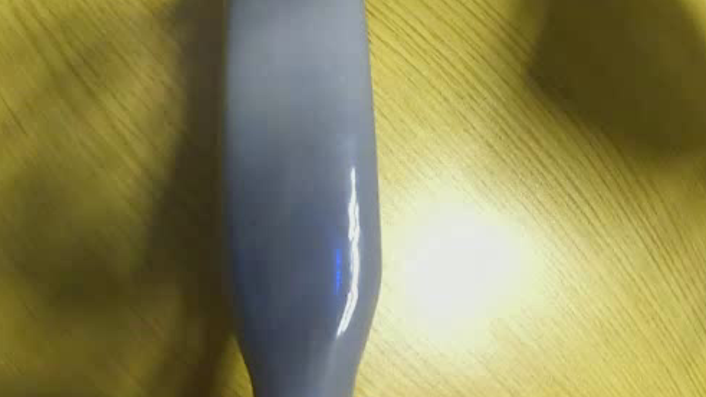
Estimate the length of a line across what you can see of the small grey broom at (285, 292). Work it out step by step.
Physical span ≈ 3.2 cm
Edges: (232, 295), (379, 289)
Apparent span = √((379 − 232)² + (295 − 289)²) = 147 px
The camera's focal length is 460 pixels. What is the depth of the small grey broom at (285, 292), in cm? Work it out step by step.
Distance from the camera = focal length × physical span / apparent span = 460 × 3.2 / 147 = 10.0 cm
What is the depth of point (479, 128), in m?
0.15
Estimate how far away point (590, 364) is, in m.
0.15
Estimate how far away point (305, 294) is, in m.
0.09
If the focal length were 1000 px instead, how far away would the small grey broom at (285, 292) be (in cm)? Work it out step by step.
Distance from the camera = focal length × physical span / apparent span = 1000 × 3.2 / 147 = 21.8 cm
